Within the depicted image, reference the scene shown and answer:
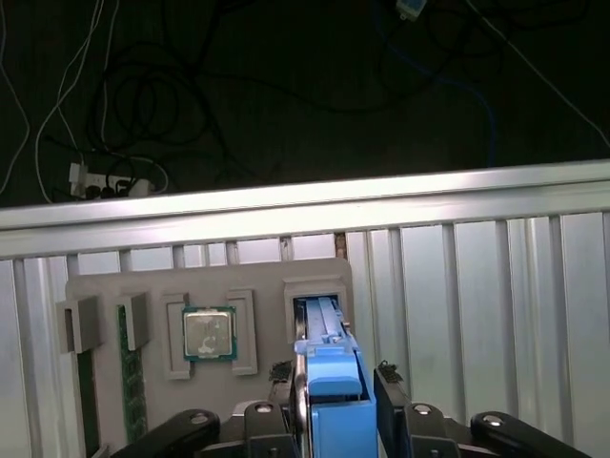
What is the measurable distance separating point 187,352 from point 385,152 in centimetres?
93.6

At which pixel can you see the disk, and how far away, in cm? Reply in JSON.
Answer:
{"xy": [324, 320], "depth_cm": 18.9}

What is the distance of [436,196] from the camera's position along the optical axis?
273mm

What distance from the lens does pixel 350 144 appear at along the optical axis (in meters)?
1.081

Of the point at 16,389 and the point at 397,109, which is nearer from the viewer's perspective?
the point at 16,389

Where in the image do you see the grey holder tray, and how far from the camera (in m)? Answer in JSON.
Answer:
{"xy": [258, 287], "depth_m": 0.267}

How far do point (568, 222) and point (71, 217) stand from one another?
363 millimetres

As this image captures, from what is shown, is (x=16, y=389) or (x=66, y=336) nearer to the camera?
(x=66, y=336)

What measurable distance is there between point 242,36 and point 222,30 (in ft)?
0.200

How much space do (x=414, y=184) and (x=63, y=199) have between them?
1.167 meters

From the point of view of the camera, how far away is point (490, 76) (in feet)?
3.514

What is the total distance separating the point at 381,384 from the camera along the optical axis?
5.08 inches

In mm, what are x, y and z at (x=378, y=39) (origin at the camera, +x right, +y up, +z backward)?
(210, 550, -1062)

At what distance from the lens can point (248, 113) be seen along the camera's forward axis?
3.556 ft

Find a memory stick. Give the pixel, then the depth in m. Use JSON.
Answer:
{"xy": [132, 383], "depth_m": 0.251}

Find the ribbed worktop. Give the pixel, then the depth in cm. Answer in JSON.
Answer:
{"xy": [477, 305], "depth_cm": 27.5}

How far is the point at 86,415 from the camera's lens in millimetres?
259

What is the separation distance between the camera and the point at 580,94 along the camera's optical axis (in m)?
1.080

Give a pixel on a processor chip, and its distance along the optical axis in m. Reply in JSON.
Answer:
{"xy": [208, 334], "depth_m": 0.256}

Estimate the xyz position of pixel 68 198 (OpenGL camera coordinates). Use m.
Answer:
(-0.708, 0.104, -1.117)

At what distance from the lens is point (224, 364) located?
269 mm

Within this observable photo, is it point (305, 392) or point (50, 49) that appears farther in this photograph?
point (50, 49)
